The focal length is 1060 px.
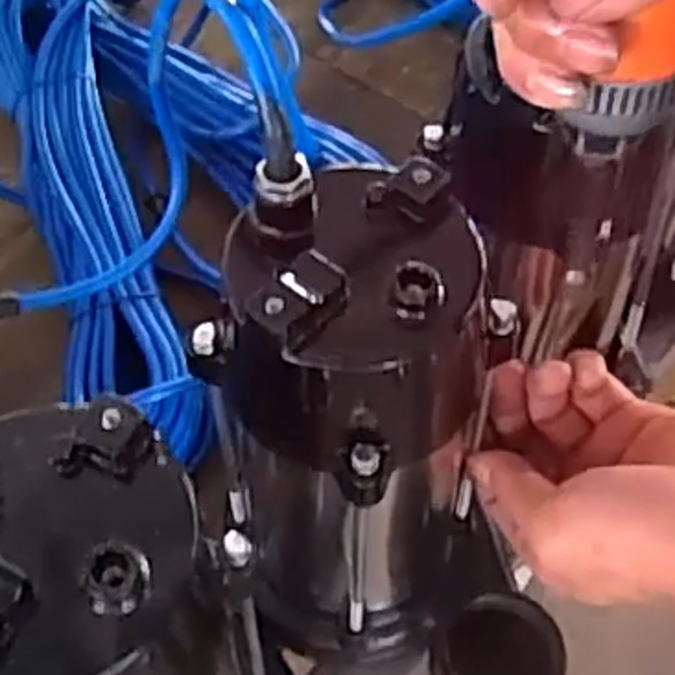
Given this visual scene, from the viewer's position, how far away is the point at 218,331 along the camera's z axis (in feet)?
1.220

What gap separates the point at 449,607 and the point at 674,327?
21.8cm

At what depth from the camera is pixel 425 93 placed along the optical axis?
28.73 inches

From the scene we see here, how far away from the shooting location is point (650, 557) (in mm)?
372

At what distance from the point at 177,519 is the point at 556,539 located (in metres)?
0.156

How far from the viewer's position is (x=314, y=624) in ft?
1.589

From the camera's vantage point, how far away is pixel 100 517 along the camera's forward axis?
0.955 feet

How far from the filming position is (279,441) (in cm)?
36.4

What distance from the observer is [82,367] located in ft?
1.811

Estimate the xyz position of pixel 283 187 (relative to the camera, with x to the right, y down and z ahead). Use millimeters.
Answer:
(-18, -48, 336)

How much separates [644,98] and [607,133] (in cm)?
1.6

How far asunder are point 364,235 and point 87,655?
0.162m

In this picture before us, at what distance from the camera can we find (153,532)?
11.35 inches

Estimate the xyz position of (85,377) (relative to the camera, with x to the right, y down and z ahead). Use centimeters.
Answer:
(-13.3, 2.0, 55.1)

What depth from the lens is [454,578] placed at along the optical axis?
49.6 cm

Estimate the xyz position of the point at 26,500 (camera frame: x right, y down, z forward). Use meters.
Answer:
(-0.087, 0.045, 0.293)
